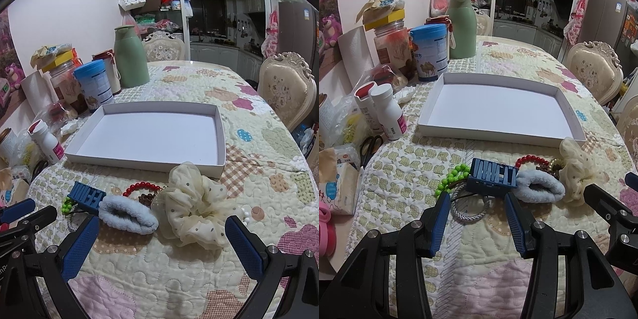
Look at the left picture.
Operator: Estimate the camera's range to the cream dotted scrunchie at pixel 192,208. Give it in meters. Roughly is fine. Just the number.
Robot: 0.18
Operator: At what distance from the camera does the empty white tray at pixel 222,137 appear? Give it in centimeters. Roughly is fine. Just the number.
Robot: 28
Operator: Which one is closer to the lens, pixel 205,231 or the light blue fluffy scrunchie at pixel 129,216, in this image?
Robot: pixel 205,231
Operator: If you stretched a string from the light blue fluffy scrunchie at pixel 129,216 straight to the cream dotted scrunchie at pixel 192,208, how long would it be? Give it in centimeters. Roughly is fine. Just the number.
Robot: 8
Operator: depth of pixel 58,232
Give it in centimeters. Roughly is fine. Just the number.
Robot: 21
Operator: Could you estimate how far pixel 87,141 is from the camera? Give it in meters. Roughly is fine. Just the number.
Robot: 0.37
